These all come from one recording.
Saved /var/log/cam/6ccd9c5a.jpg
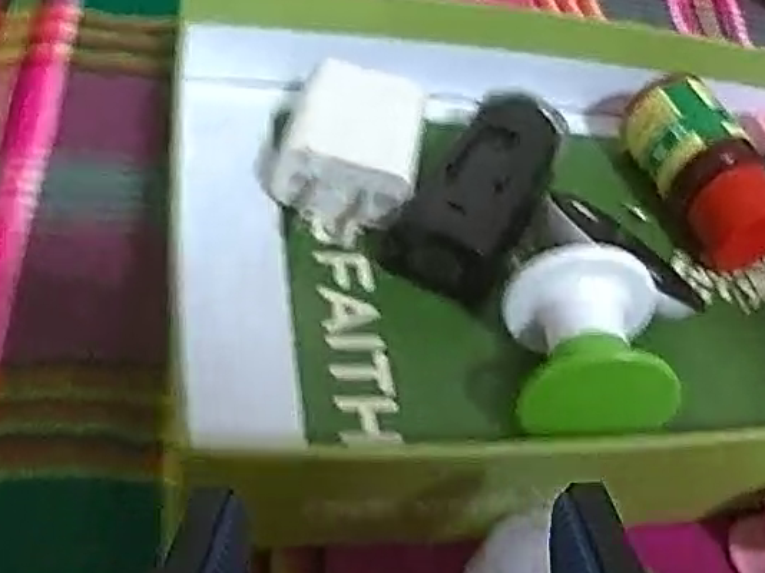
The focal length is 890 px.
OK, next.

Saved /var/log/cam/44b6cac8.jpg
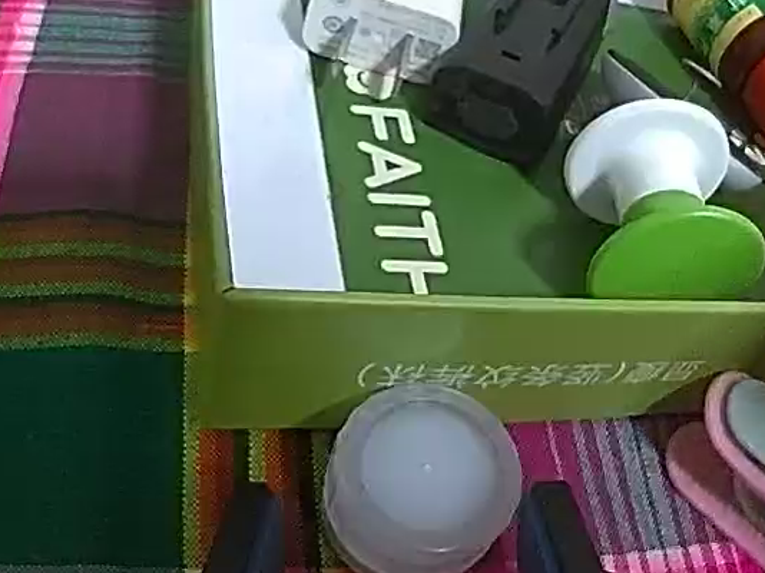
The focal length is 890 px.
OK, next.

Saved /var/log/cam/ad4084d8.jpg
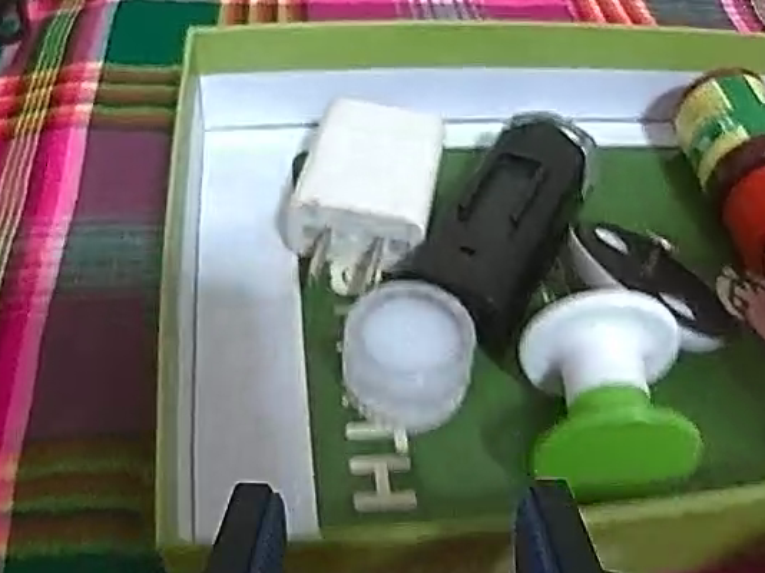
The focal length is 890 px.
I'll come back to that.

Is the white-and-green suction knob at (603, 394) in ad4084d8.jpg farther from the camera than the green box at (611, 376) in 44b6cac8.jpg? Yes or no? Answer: Yes
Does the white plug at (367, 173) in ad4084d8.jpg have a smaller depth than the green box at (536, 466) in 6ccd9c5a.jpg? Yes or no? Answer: No
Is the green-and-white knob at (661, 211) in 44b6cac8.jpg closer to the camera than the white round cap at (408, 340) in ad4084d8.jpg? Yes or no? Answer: Yes
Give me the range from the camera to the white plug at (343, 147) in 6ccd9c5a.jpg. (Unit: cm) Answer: Approximately 20.7 centimetres
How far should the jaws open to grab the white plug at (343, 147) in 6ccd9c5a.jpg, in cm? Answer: Approximately 3.6 centimetres
